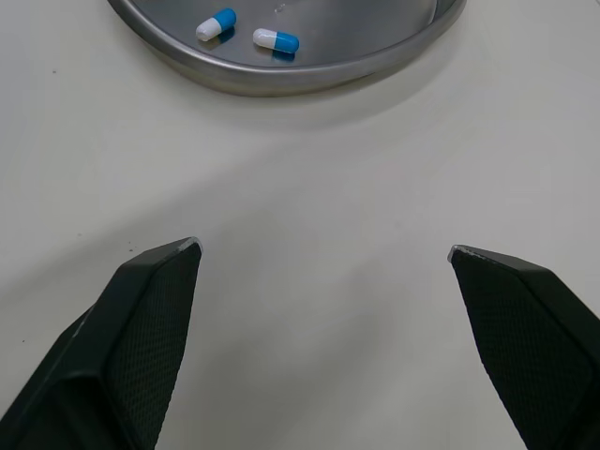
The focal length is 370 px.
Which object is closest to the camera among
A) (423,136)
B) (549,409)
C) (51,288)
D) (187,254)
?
(549,409)

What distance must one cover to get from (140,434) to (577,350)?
0.242 feet

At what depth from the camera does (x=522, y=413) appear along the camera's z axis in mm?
71

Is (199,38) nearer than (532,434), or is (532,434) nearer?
(532,434)

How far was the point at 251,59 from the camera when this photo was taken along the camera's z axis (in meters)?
0.159

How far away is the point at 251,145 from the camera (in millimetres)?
151

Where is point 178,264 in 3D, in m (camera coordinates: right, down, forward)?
(-0.028, 0.009, 0.084)

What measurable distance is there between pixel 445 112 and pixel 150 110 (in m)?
0.133

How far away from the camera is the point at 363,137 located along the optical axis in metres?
0.163

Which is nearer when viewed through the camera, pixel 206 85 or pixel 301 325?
pixel 301 325

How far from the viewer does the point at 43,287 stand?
0.123 meters

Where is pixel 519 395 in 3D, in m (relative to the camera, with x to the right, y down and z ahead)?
(0.043, 0.033, 0.072)

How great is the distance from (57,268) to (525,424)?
14.1 centimetres

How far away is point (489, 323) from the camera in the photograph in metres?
0.083

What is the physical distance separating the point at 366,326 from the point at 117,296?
0.091 m

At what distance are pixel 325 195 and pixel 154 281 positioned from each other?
93 millimetres

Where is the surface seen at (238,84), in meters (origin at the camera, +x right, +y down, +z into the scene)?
(-0.024, -0.055, 0.140)

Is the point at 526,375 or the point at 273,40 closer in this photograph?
the point at 526,375

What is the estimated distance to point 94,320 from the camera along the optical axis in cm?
6.1

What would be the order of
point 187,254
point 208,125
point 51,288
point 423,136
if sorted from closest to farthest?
point 187,254 < point 51,288 < point 208,125 < point 423,136

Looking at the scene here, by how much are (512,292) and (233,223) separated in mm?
96

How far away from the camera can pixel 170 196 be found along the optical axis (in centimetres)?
13.9

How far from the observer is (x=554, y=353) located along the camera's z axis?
0.063 m
